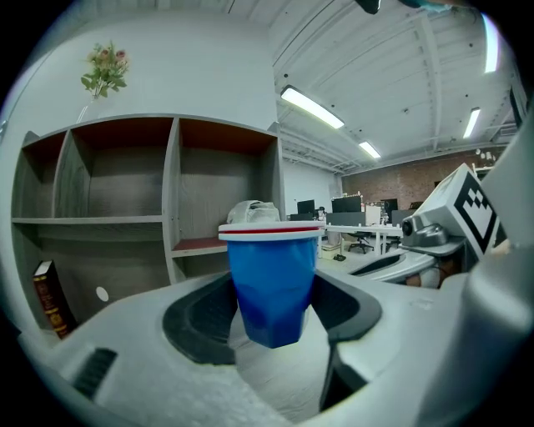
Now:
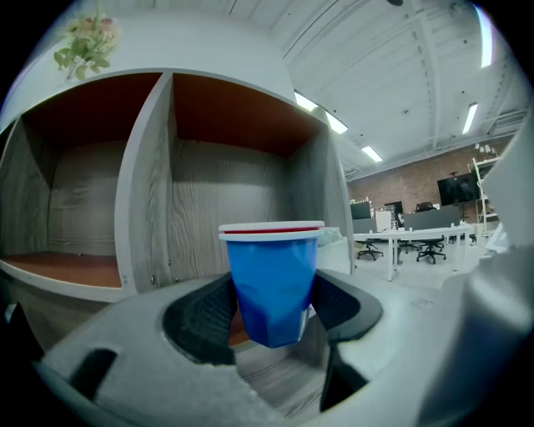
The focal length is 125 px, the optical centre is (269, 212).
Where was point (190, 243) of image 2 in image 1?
[191, 210]
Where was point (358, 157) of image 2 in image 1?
[356, 152]
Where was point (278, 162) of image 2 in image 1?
[251, 161]
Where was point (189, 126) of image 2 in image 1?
[191, 141]
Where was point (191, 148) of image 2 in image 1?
[193, 153]
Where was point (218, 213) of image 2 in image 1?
[208, 194]
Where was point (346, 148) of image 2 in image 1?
[344, 143]
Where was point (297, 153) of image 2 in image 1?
[263, 155]
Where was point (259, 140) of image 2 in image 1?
[235, 148]
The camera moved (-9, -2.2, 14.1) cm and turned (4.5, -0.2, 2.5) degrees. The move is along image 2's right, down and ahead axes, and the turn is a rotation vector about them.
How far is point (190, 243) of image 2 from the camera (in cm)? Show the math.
Match in image 1: (191, 210)
Lens distortion: too large to triangulate
Estimated depth ≈ 18.2 cm
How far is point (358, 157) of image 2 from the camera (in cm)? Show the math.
Match in image 1: (356, 152)
Lens distortion: too large to triangulate
Estimated depth ≈ 327.0 cm
